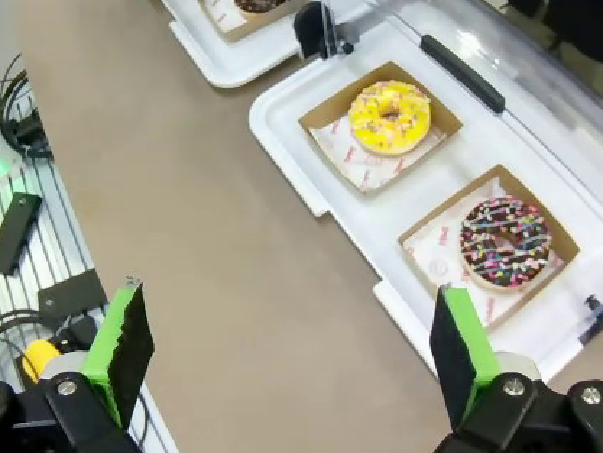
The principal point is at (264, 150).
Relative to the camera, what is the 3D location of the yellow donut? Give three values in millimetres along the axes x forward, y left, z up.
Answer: [589, -143, 42]
